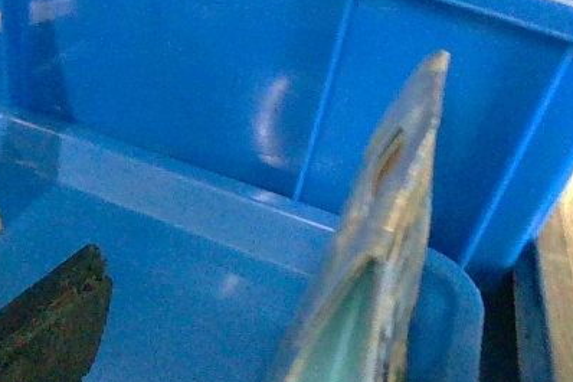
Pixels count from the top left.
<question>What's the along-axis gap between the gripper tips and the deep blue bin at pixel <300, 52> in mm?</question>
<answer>185 mm</answer>
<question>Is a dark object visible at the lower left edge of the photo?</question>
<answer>Yes, it is.</answer>
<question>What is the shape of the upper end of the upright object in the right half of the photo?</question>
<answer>Its upper end tapers to a narrow tip.</answer>
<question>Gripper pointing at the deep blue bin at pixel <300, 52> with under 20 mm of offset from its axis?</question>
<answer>No</answer>
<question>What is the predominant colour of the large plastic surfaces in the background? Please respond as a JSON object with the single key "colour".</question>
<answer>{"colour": "blue"}</answer>
